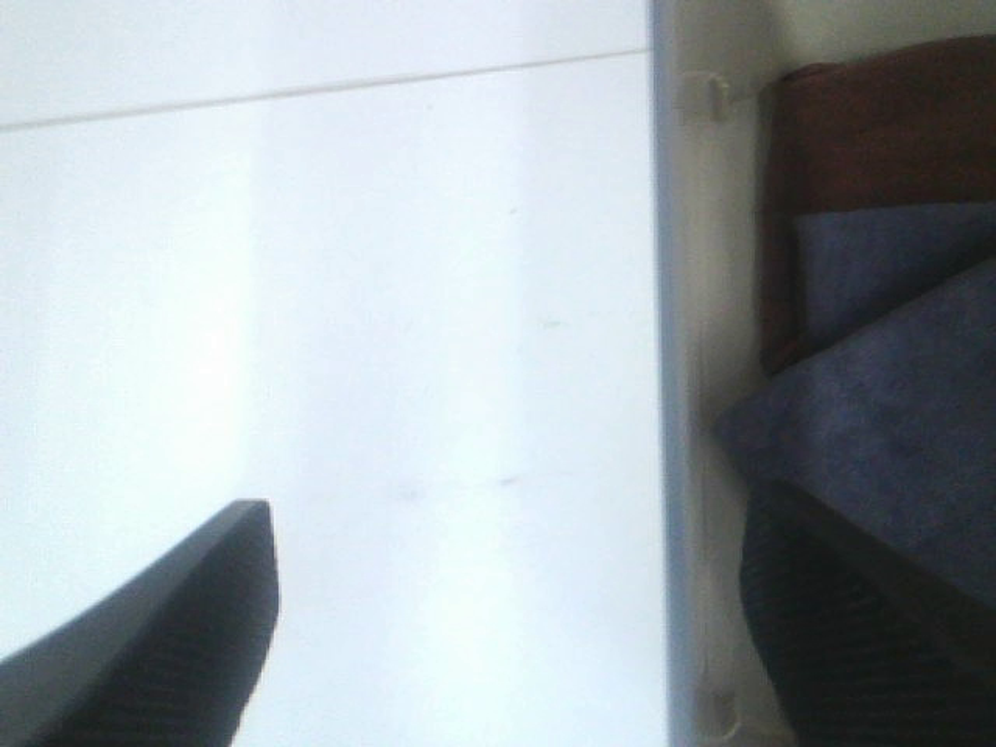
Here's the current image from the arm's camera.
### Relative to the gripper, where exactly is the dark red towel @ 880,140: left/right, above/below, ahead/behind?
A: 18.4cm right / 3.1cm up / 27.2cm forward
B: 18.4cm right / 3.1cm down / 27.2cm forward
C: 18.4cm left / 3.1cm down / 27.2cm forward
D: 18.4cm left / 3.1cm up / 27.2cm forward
A

